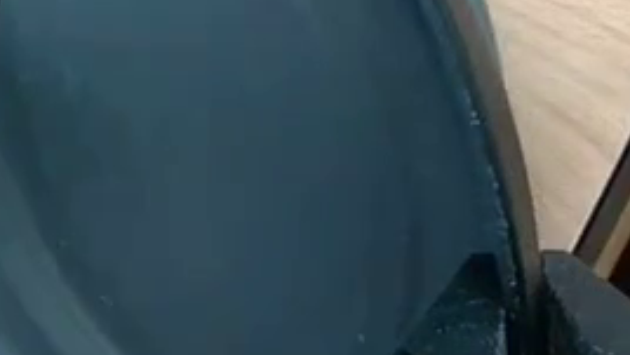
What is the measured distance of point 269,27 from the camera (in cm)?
13.1

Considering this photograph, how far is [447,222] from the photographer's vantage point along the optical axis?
0.115 m

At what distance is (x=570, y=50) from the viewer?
17.8cm

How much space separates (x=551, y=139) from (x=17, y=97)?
4.81 inches

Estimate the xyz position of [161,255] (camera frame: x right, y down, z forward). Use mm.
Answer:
(-31, 16, 168)

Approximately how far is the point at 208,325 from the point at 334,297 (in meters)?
0.036

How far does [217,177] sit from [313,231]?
0.024 metres

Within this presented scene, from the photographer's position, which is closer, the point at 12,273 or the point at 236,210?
the point at 236,210

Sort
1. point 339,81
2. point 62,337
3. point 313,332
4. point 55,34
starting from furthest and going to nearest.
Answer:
point 62,337 → point 55,34 → point 313,332 → point 339,81

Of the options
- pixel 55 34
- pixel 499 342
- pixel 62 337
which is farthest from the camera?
pixel 62 337

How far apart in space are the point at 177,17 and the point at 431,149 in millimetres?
57

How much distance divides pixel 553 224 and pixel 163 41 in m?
0.098

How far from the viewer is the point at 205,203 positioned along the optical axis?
0.510ft

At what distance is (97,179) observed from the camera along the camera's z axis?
17.3cm

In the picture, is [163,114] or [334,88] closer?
[334,88]

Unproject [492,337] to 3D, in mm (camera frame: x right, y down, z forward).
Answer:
(18, 16, 76)

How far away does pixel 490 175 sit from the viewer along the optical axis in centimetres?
8.7

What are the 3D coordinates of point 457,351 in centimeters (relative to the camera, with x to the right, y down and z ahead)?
(1.4, 1.7, 7.3)

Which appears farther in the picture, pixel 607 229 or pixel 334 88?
pixel 607 229

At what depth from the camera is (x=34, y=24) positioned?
16.9 centimetres

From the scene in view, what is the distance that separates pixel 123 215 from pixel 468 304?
0.104 metres

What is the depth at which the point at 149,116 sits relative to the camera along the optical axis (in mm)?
158

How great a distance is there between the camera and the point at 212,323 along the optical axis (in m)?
0.163
